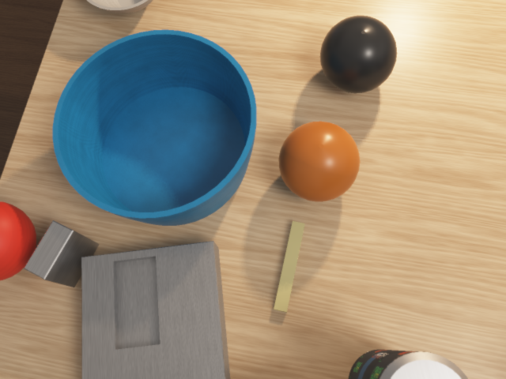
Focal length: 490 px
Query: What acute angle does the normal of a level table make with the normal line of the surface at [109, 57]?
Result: About 84 deg.
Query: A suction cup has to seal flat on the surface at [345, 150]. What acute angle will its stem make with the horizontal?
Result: About 55 deg.
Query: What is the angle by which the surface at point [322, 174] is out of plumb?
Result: About 53 deg.
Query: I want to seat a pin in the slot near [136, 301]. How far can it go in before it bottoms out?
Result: About 0.3in.
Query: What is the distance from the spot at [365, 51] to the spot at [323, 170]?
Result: About 4.3in.
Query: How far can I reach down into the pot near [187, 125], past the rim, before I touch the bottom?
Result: About 2.7in.
